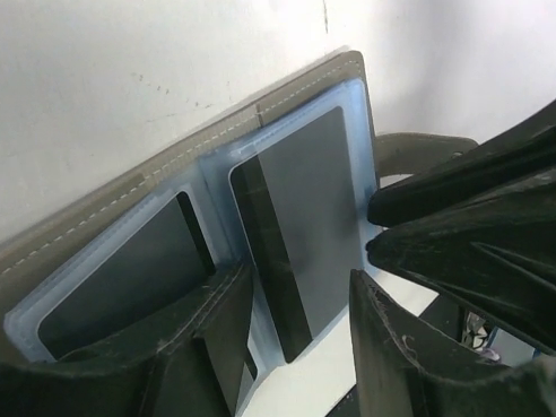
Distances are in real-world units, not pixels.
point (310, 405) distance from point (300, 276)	89 mm.
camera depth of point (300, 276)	163 mm.
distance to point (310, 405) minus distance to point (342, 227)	38 mm.
